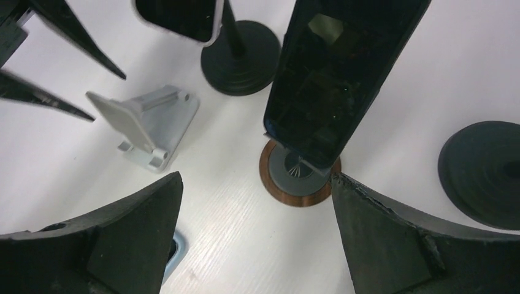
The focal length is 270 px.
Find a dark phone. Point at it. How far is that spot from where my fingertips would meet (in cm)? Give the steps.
Where the fingertips would meet: pixel (255, 177), depth ≈ 15.0 cm
Dark phone: pixel (330, 73), depth ≈ 18.4 cm
Forward = object depth - fingertip depth = 18.4 - 15.0 = 3.4 cm
Right of the fingertips ≈ 5.2 cm
Down from the fingertips ≈ -6.8 cm
Straight-line distance = sqrt(forward^2 + right^2 + down^2) = sqrt(3.4^2 + 5.2^2 + (-6.8)^2) = 9.2 cm
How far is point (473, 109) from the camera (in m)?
0.299
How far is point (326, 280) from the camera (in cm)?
27.1
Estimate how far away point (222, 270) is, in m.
0.289
